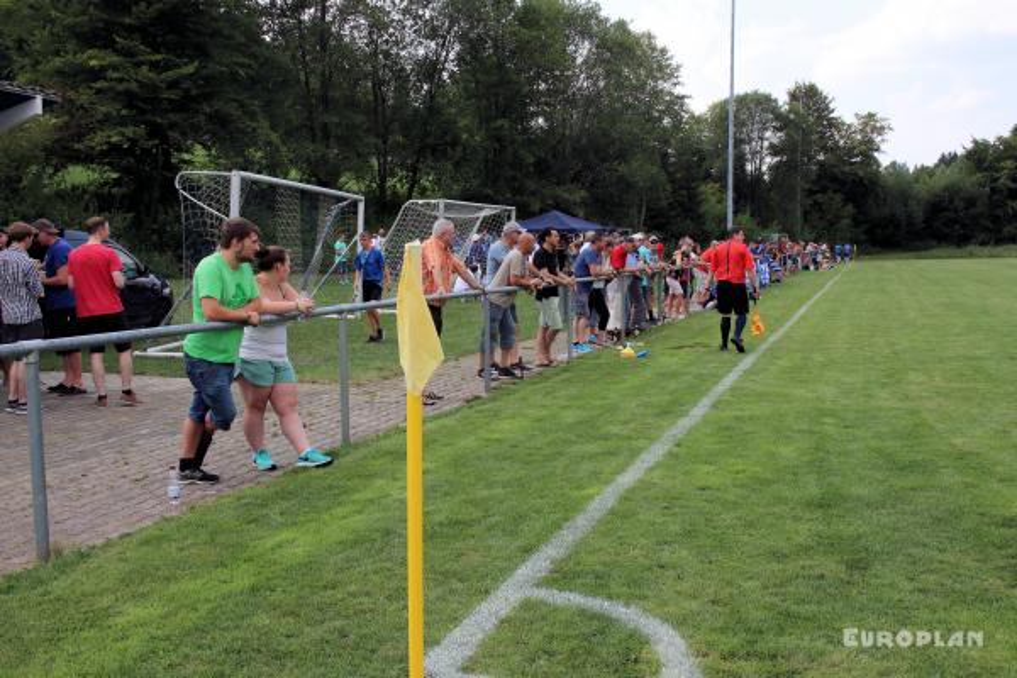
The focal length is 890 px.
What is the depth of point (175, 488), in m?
5.781
